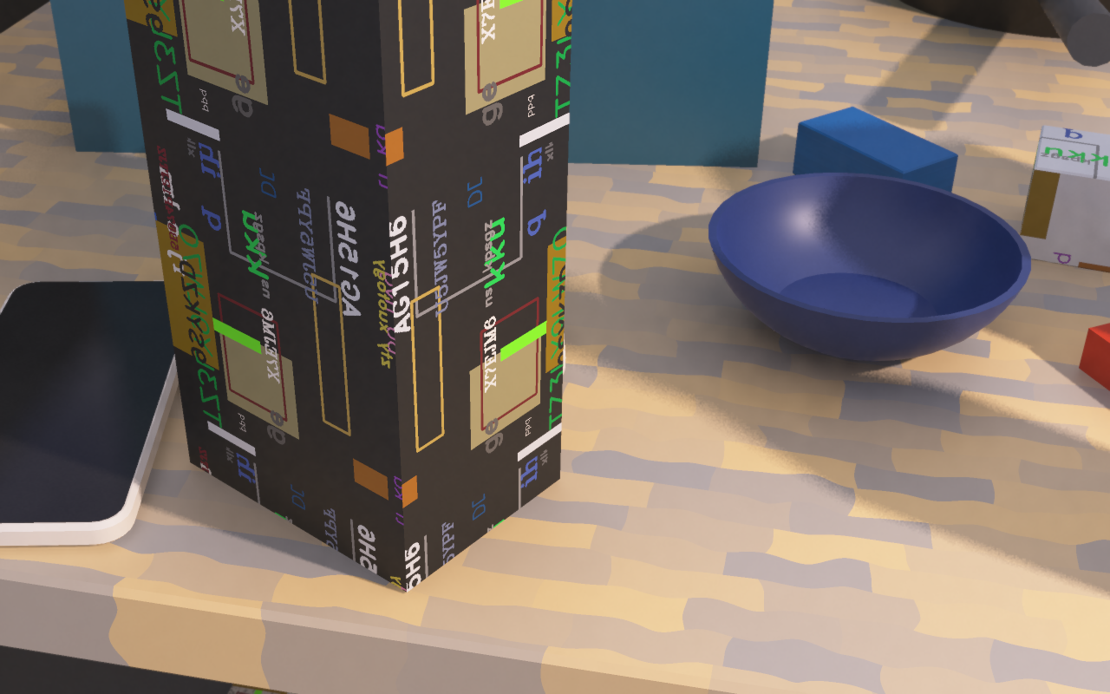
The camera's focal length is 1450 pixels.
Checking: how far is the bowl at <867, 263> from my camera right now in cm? 55.0 centimetres
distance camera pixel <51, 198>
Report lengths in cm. 59.9 centimetres
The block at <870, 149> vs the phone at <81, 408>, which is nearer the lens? The phone
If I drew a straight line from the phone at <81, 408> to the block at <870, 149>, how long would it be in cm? 32.7 centimetres
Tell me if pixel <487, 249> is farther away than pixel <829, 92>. No
